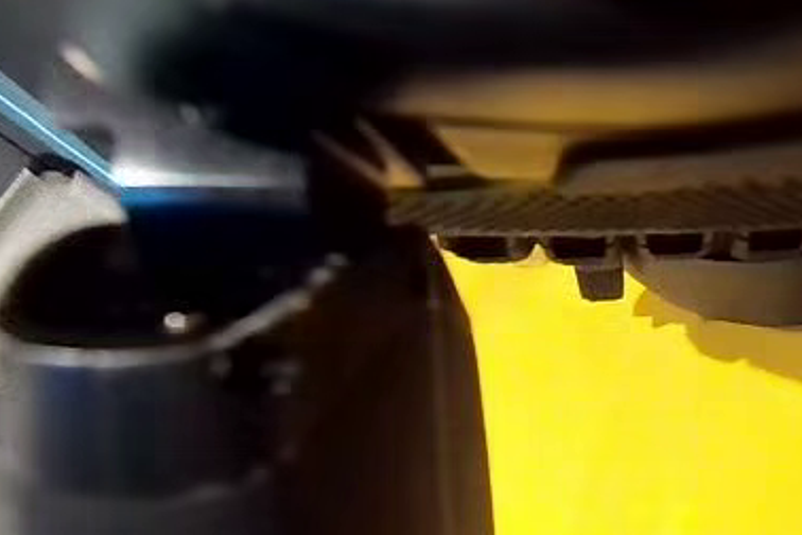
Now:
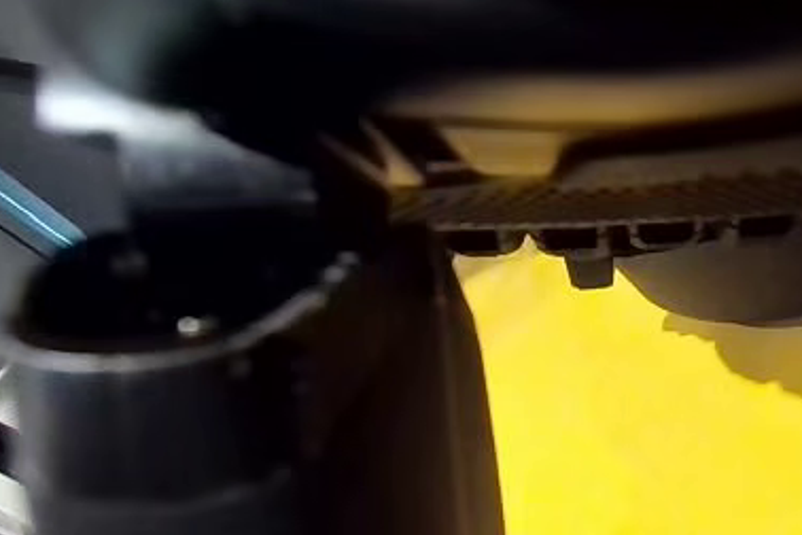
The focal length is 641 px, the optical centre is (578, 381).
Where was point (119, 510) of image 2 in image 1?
on the gripper
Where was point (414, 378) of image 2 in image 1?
on the gripper
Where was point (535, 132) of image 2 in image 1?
on the gripper
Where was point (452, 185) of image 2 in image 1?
on the gripper
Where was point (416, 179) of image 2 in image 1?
on the gripper
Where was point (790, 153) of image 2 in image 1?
on the gripper
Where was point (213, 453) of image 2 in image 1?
on the gripper
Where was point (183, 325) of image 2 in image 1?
on the gripper
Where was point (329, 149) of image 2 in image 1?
on the gripper
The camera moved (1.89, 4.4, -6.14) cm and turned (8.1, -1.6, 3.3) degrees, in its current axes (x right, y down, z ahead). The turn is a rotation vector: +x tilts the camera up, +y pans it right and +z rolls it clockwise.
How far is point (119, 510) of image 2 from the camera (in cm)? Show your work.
In image 1: it moves with the camera, so can't triangulate
Depth ~ 4.3 cm
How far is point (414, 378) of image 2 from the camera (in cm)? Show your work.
In image 1: it moves with the camera, so can't triangulate
Depth ~ 5.6 cm
